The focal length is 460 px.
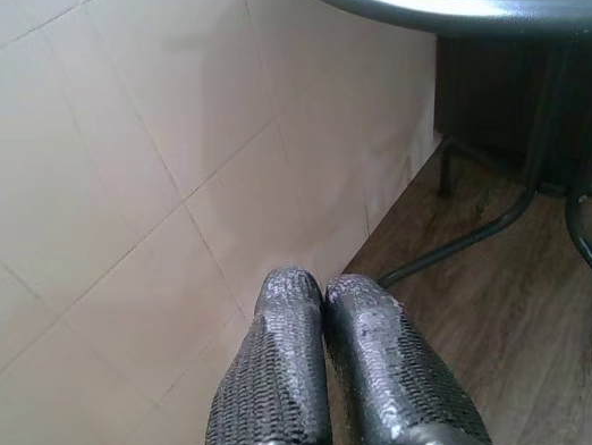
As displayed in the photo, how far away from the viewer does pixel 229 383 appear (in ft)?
0.21

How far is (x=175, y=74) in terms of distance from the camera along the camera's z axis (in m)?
0.48

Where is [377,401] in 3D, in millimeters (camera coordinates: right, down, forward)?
(11, 23, 59)

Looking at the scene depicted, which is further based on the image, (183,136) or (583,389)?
(583,389)

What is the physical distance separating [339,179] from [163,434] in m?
0.51

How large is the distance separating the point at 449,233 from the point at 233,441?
972 millimetres

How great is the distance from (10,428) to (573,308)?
34.01 inches

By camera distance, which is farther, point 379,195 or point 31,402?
point 379,195

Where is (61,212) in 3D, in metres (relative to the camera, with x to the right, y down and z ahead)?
(-0.221, -0.009, 0.433)

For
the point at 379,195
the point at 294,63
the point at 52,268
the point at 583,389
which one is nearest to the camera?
the point at 52,268

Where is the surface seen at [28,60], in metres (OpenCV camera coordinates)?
(-0.211, -0.128, 0.365)

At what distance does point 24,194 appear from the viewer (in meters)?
0.40

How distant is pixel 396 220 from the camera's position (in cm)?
102.4

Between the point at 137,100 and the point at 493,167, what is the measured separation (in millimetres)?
744

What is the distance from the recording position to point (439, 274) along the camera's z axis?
0.90 meters

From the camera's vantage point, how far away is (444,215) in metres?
1.01

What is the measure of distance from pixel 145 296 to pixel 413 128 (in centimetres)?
67.2

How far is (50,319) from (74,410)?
138mm

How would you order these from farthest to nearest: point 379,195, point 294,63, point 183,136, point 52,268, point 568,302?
1. point 379,195
2. point 568,302
3. point 294,63
4. point 183,136
5. point 52,268

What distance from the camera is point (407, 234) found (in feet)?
3.26

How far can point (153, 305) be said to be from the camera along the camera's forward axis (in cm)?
57.0

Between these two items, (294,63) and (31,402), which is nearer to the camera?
(31,402)

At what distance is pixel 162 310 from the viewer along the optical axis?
58.6 centimetres
